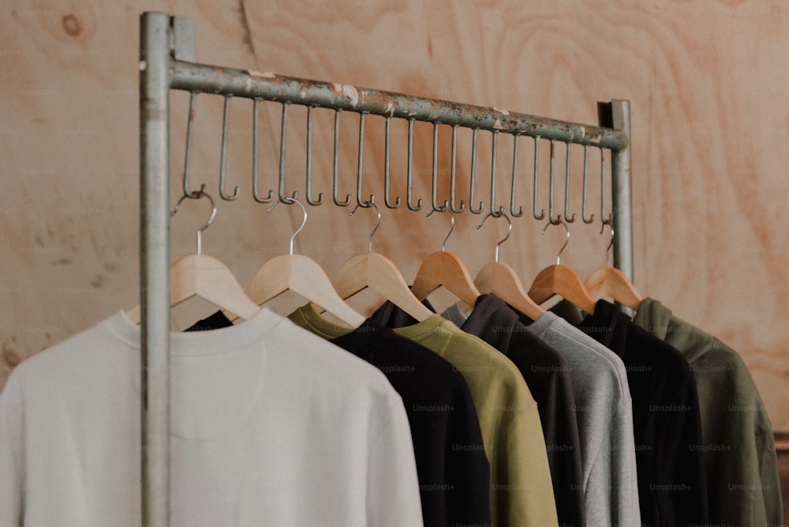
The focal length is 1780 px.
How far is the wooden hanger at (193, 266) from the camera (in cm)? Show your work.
Edge pixels: (202, 187), (134, 323)
True size ≈ 19.9 cm
Apparent size = √((202 − 134)² + (323 − 187)²) = 152 px
Distance from the camera = focal length × true size ÷ apparent size = 1780 × 19.9 ÷ 152 = 233.0 cm
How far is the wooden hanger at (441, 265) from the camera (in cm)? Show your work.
Edge pixels: (448, 211), (470, 307)
True size ≈ 14.7 cm
Apparent size = √((470 − 448)² + (307 − 211)²) = 98 px
Distance from the camera = focal length × true size ÷ apparent size = 1780 × 14.7 ÷ 98 = 267.0 cm
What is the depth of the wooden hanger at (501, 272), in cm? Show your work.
Edge pixels: (491, 213), (532, 321)
True size ≈ 17.3 cm
Apparent size = √((532 − 491)² + (321 − 213)²) = 116 px
Distance from the camera = focal length × true size ÷ apparent size = 1780 × 17.3 ÷ 116 = 265.5 cm
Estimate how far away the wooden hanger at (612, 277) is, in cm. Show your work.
Edge pixels: (613, 222), (643, 300)
True size ≈ 13.1 cm
Apparent size = √((643 − 613)² + (300 − 222)²) = 84 px
Distance from the camera = focal length × true size ÷ apparent size = 1780 × 13.1 ÷ 84 = 277.6 cm
